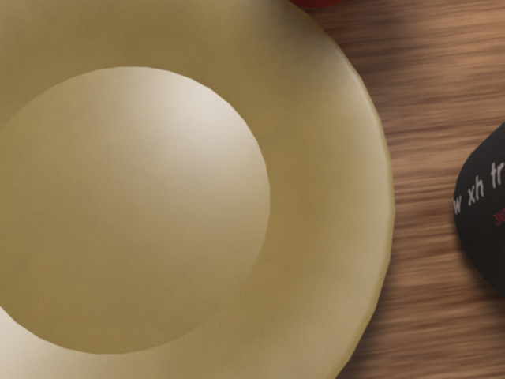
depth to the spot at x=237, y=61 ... 227 mm
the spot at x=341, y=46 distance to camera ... 241 mm
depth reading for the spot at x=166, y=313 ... 200 mm
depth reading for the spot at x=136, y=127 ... 224 mm
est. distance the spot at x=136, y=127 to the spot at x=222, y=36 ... 54 mm
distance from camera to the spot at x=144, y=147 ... 221 mm
